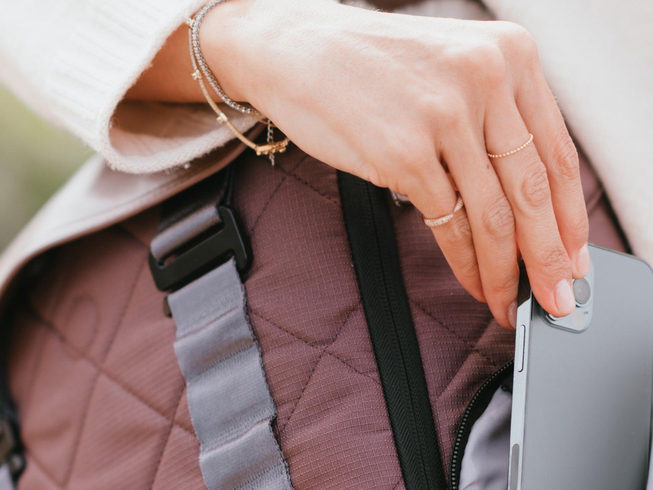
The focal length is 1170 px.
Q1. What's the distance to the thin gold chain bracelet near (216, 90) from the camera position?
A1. 44.9 cm from the camera.

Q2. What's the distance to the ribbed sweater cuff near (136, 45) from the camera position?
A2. 45.1 cm from the camera.

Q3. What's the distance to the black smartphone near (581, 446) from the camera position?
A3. 43.6 cm from the camera.

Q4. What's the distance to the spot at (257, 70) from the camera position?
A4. 42.6 cm from the camera.

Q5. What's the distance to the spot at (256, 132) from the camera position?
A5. 46.9 cm from the camera.

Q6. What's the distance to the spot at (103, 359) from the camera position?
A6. 49.8 cm from the camera.

